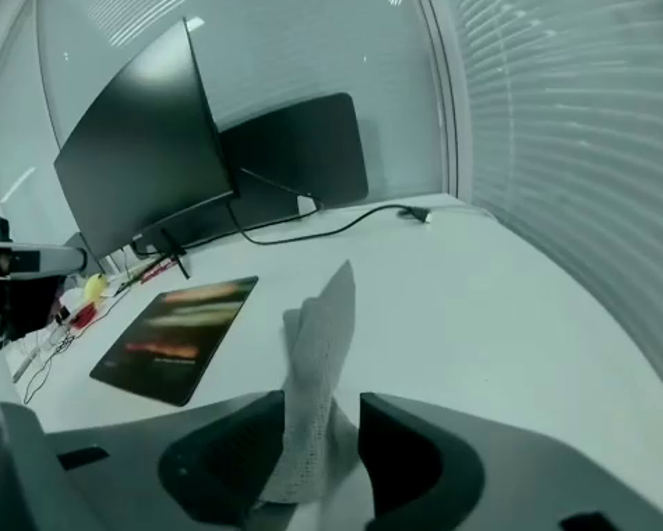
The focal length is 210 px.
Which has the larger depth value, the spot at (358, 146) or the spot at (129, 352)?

The spot at (358, 146)

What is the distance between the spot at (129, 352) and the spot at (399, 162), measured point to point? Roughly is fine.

639 mm

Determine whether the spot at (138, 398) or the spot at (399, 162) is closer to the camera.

The spot at (138, 398)

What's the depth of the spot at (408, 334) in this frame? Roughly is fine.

162 mm

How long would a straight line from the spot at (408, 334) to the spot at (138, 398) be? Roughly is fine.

272 mm

